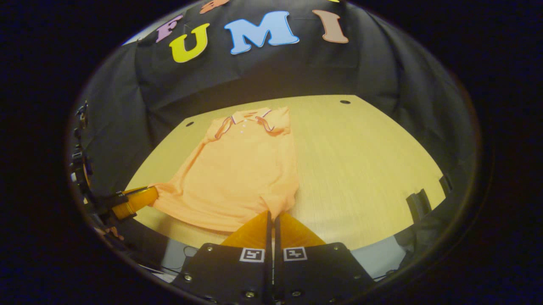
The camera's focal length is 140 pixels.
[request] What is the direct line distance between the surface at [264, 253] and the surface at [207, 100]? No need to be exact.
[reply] 0.85m.
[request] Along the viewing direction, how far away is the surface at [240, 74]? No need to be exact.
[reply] 0.57m.
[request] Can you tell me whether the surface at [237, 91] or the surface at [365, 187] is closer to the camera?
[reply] The surface at [365, 187].
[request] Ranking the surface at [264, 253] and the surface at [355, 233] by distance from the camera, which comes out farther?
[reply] The surface at [355, 233].
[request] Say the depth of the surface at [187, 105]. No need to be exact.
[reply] 0.69m.
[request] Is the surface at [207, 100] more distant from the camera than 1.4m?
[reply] No.
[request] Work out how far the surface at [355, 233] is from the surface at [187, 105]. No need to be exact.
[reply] 1.00m.
